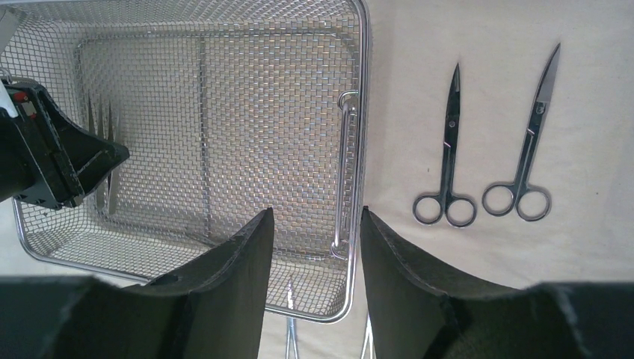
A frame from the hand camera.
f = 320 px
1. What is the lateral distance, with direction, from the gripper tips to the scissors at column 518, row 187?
Best guess: 16.5 centimetres to the right.
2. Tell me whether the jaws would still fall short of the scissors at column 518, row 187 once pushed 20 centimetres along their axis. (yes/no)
no
